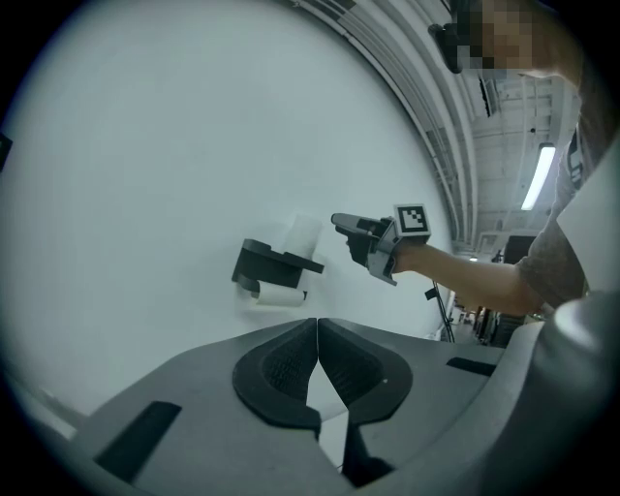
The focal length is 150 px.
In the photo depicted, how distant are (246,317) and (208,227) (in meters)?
0.22

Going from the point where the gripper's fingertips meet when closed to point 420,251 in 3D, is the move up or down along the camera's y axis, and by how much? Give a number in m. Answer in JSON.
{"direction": "up", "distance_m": 0.046}

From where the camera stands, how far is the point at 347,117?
475 millimetres

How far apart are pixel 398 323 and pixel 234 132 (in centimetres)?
126.9

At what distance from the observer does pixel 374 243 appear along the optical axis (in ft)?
0.93

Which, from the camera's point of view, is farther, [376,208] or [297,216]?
[376,208]

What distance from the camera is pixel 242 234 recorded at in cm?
29.7

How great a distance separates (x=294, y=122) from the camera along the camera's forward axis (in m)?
0.34

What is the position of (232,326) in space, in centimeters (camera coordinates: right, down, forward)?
(-18.3, 18.3, 28.9)

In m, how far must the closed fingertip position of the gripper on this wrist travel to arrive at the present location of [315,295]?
0.33

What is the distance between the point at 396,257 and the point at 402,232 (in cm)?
5.0

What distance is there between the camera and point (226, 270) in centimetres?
28.0

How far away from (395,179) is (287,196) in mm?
697

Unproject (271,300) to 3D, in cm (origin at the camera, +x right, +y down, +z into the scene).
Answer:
(-7.2, 9.4, 24.4)

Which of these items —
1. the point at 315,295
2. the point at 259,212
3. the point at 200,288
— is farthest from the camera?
the point at 315,295

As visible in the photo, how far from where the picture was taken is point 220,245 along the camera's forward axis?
0.890 ft

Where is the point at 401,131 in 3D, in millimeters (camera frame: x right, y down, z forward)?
(681, -893, 840)

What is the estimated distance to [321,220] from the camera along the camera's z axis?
42.1 centimetres

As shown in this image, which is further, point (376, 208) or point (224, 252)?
point (376, 208)

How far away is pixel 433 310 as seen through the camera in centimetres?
178.8

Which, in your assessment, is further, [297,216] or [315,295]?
[315,295]

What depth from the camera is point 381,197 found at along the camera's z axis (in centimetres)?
62.2

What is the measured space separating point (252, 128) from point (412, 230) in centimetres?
42.0

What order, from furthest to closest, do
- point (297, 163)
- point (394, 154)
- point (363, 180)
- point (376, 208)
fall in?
point (394, 154), point (376, 208), point (363, 180), point (297, 163)

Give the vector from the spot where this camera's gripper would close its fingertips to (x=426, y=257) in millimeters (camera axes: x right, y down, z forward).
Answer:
(208, -35, 125)

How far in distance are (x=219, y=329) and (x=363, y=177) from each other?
678mm

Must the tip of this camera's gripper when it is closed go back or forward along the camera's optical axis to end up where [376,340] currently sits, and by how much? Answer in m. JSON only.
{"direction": "back", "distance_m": 0.043}
